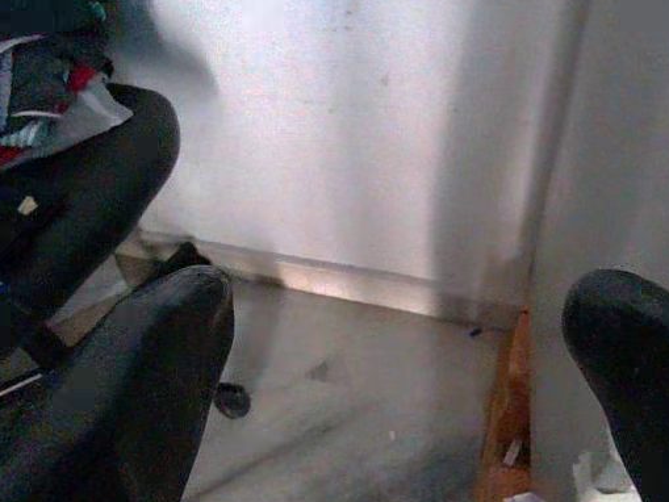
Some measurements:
<question>The point at (463, 318) nearer to the lens than the point at (517, 146)? Return a boolean.</question>
<answer>False</answer>
<question>Say how far the point at (128, 12) is from the point at (517, 146).</question>
<answer>0.527 m.</answer>
<question>Could you check if the point at (334, 312) is closer to the camera than 0.6 m? Return a boolean.</question>
<answer>False</answer>
<question>distance between the point at (463, 318) and the point at (367, 30)?</question>
<answer>0.510 m.</answer>
<question>Quick one: the point at (128, 12) nearer the lens than the point at (497, 75)? Return a boolean.</question>
<answer>False</answer>
<question>Judging from the image, how far is the point at (334, 312) from the point at (497, 75)?</question>
<answer>0.522 m.</answer>
<question>Which one is closer up, the point at (367, 30) or the point at (511, 221)?</question>
<answer>The point at (367, 30).</answer>
